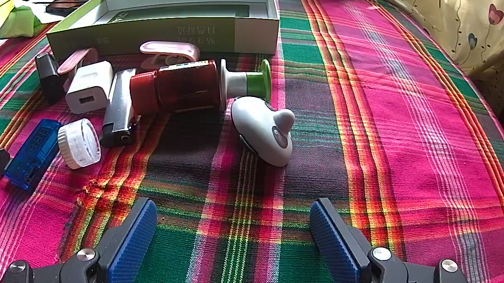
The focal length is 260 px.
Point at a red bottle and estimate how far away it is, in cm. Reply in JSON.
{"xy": [185, 86], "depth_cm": 15.1}
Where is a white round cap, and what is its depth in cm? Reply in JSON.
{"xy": [78, 139], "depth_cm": 12.4}
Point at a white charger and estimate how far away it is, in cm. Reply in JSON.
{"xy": [87, 94], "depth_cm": 16.4}
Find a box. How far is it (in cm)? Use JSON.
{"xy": [231, 5], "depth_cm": 30.6}
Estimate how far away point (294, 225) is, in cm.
11.6
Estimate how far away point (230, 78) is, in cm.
15.6
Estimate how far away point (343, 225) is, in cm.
8.7
